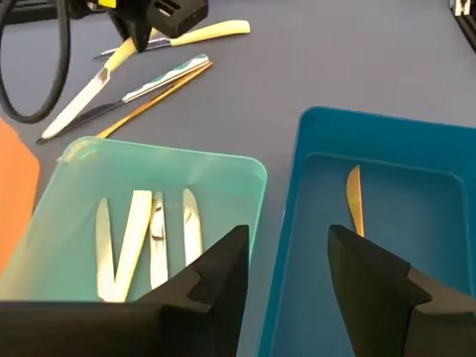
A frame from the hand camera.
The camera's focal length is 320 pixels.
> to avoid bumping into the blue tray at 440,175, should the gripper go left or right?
Left
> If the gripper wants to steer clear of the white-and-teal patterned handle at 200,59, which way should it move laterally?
Right
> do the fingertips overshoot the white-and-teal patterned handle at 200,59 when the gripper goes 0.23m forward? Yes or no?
No
